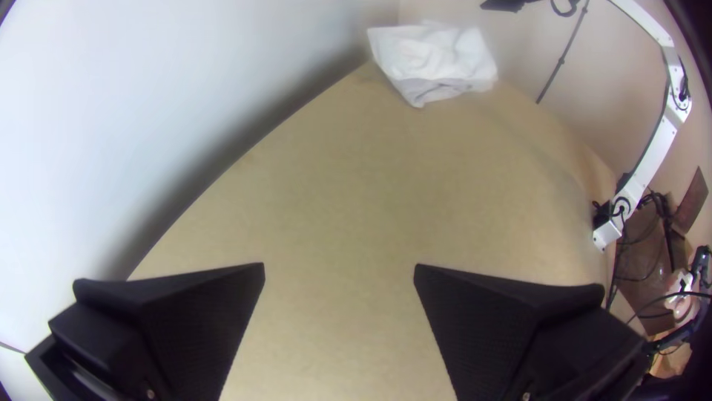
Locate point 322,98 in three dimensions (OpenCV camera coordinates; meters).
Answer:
(-0.031, -0.219, 0.492)

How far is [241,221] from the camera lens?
373mm

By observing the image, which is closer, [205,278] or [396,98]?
[205,278]

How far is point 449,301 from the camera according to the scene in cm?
7.8

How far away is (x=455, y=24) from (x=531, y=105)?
497 mm

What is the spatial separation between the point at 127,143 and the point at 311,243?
418 mm

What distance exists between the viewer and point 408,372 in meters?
0.268

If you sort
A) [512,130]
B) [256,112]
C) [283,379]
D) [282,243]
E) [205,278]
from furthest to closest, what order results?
[256,112]
[512,130]
[282,243]
[283,379]
[205,278]

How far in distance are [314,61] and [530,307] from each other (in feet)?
2.521

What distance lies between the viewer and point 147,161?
1.414 feet

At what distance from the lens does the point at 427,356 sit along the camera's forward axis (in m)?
0.277

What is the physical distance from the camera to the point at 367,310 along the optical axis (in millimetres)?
310

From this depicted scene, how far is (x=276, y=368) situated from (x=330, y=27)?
31.72 inches

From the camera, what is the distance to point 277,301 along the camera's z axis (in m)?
0.318

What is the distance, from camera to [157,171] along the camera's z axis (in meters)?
0.465

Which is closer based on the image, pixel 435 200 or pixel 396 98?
pixel 435 200

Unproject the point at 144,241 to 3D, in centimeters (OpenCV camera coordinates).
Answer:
(-49.2, 9.2, 51.3)

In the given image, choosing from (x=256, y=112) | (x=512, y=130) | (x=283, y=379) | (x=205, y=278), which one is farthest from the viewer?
(x=256, y=112)

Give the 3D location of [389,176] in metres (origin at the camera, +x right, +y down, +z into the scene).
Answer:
(0.082, -0.046, 0.401)

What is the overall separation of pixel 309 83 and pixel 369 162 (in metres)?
0.437

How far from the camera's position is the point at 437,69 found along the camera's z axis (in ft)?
1.539

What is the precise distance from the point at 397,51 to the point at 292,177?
35.5 cm
